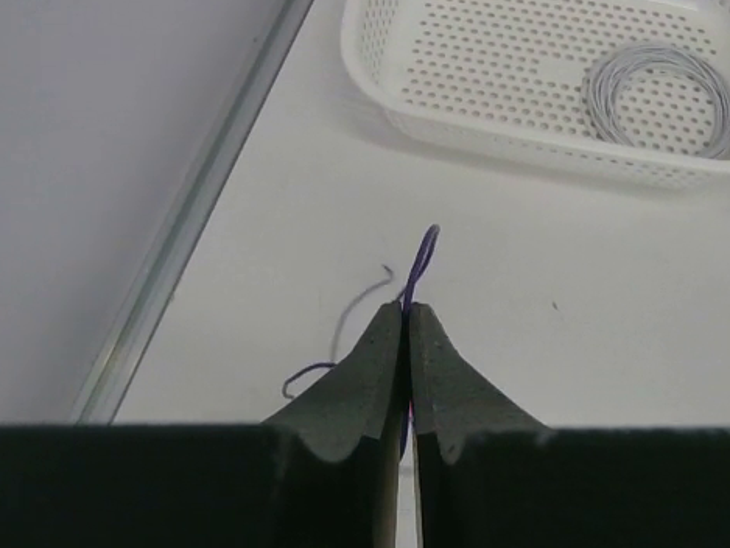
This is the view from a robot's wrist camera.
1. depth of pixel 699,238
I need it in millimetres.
476 millimetres.
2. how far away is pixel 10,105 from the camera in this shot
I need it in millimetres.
371 millimetres.
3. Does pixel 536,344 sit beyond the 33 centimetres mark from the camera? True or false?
True.
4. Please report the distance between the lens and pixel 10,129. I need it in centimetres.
37.7 centimetres.
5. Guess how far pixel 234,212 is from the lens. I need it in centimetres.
53.2 centimetres.
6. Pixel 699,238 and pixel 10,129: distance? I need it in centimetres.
49.9 centimetres.
